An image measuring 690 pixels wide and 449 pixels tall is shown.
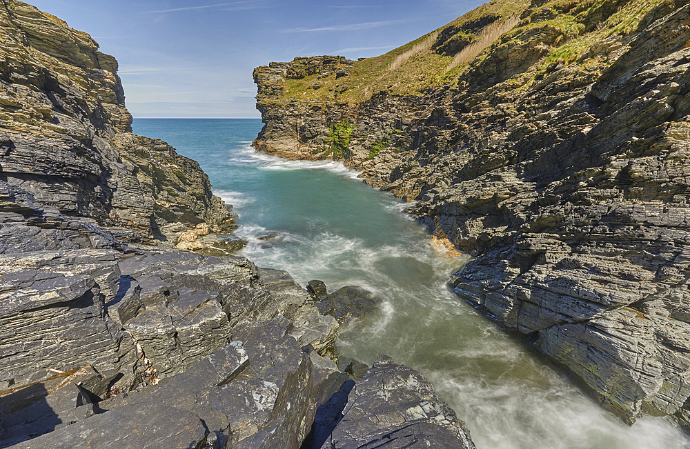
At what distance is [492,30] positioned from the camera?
59.0 m

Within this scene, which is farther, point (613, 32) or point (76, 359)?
point (613, 32)

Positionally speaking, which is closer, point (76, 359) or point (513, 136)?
point (76, 359)

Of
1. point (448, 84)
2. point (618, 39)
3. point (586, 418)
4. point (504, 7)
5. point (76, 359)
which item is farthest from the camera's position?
point (504, 7)

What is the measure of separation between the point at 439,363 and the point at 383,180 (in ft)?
122

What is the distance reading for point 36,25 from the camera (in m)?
24.1

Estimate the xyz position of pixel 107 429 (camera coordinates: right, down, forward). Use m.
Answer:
(-4.73, 4.09, 5.11)

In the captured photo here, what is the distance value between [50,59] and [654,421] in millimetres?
48351

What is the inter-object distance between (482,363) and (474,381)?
121 cm

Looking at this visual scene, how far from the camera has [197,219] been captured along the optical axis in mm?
25328

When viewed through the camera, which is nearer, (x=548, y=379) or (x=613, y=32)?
(x=548, y=379)

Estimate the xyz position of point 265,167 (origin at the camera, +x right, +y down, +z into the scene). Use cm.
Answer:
(-2046, -1470, 6569)

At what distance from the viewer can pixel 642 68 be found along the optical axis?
15844 millimetres

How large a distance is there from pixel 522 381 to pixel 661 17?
27485 mm

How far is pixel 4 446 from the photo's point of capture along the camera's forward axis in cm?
497

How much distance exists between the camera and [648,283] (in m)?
10.7

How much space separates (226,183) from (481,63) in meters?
48.3

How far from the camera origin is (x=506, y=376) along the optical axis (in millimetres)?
12281

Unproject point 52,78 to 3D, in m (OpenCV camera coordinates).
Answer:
(-21.01, -10.44, 18.36)

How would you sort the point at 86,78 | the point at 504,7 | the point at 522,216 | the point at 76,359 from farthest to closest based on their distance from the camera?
1. the point at 504,7
2. the point at 86,78
3. the point at 522,216
4. the point at 76,359

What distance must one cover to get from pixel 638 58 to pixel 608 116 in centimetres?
567

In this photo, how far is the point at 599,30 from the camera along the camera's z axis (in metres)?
26.6

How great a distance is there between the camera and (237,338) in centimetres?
888
